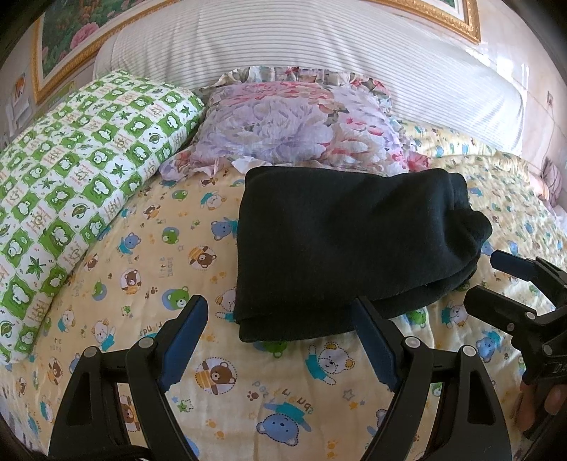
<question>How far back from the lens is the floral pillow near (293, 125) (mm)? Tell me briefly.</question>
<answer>311mm or so.</answer>
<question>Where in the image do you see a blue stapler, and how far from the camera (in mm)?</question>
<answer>There isn't a blue stapler in this view.</answer>
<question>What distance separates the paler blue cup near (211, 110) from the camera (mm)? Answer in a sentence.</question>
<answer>I'd need a view that shows the paler blue cup, and this one doesn't.</answer>
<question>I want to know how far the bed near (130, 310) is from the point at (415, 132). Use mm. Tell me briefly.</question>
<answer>Approximately 594mm.</answer>
